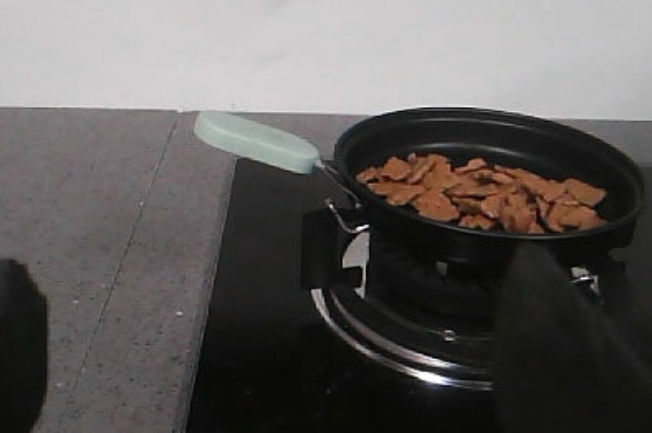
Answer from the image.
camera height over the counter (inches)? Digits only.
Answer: 11.4
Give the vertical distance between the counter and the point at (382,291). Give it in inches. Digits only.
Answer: 1.0
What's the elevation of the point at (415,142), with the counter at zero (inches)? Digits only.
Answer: 2.8
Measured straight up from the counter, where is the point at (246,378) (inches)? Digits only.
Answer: 0.0
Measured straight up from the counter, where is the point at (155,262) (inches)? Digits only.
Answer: 0.0
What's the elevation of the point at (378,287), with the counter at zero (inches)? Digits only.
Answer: 1.1
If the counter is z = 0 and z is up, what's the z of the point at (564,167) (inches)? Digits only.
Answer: 2.8
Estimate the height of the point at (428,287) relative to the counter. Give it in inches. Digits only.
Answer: 1.6
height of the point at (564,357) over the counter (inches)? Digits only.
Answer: 8.9
